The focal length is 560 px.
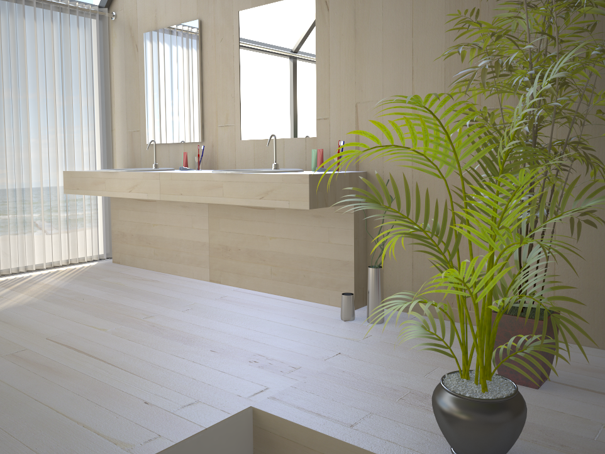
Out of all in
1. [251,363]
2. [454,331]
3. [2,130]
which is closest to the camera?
[454,331]

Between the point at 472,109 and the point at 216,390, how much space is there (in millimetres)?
1411

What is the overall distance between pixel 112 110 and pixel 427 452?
3.99m

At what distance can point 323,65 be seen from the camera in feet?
10.7

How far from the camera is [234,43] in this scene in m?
3.71

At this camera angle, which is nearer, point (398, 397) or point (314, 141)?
point (398, 397)

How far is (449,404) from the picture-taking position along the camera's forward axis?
1.55 meters

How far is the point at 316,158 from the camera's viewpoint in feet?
10.8

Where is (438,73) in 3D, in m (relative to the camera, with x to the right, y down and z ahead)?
(0.70, -0.79, 2.82)

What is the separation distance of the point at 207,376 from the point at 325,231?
4.08 ft

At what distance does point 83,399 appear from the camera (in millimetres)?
2036

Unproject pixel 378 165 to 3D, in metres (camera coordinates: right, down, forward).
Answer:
(0.43, -0.34, 3.11)

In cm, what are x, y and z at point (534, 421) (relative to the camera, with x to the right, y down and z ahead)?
(75, 62, 183)

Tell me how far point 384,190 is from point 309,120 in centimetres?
182

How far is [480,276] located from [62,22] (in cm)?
393

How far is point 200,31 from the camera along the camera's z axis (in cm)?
391

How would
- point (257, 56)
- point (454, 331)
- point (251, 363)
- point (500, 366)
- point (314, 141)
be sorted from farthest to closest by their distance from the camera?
point (257, 56) > point (314, 141) > point (251, 363) > point (500, 366) > point (454, 331)

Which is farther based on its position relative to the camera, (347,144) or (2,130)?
(2,130)

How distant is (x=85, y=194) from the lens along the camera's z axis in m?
4.09

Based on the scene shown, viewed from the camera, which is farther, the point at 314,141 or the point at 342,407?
the point at 314,141

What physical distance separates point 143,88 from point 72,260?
149 cm

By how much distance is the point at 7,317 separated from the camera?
122 inches

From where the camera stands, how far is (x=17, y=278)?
161 inches
